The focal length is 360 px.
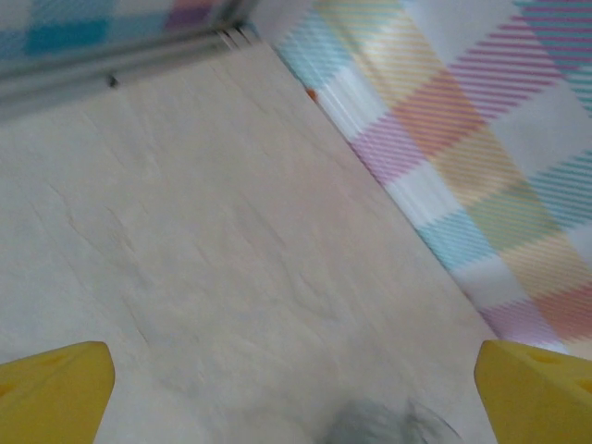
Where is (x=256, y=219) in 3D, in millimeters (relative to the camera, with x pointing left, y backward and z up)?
(36, -385, 4)

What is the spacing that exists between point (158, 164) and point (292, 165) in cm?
17.2

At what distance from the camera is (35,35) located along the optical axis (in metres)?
0.34

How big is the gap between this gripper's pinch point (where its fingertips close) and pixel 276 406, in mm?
255

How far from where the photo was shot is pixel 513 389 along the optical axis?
78mm

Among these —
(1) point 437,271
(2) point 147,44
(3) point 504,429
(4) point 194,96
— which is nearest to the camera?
(3) point 504,429

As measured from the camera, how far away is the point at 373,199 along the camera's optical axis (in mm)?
533

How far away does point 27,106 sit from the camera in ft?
1.01

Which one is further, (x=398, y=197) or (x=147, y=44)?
(x=398, y=197)

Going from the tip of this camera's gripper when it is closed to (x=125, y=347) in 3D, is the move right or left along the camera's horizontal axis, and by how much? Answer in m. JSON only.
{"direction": "left", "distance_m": 0.121}

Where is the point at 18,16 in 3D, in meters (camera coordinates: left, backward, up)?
(0.234, -0.311, 0.179)

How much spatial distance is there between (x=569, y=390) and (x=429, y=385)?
0.44m

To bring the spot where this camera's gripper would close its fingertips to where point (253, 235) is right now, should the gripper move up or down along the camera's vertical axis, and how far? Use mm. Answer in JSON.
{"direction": "up", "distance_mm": 23}

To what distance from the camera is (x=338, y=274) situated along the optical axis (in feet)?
1.40

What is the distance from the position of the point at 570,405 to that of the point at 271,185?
36.9cm

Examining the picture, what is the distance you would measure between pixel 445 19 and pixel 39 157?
44.1 cm

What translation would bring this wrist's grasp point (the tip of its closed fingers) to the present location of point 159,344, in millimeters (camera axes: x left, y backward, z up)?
(101, -185, -58)

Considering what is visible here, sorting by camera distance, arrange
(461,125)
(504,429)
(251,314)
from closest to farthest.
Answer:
(504,429) → (251,314) → (461,125)

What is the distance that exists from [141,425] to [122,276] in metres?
0.11

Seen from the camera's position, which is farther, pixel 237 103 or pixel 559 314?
pixel 559 314

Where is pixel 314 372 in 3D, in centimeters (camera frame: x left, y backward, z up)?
(-2.3, -35.2, -14.5)

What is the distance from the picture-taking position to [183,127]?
37.5 cm

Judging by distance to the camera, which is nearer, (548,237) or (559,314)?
(548,237)

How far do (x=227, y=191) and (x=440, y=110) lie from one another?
0.30 meters

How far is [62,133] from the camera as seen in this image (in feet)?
0.97

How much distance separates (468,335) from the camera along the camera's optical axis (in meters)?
0.55

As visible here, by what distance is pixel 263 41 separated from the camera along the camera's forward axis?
54.0 centimetres
